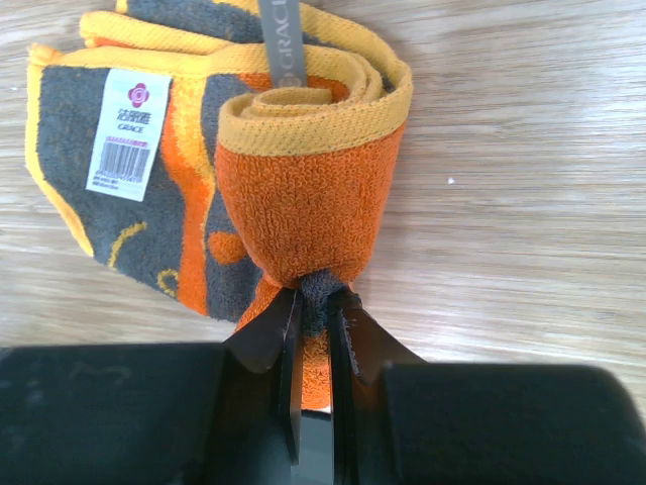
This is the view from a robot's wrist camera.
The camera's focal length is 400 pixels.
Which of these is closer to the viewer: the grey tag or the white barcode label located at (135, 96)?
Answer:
Going with the grey tag.
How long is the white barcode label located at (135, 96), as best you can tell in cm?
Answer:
I make the white barcode label located at (135, 96) about 5.3 centimeters.
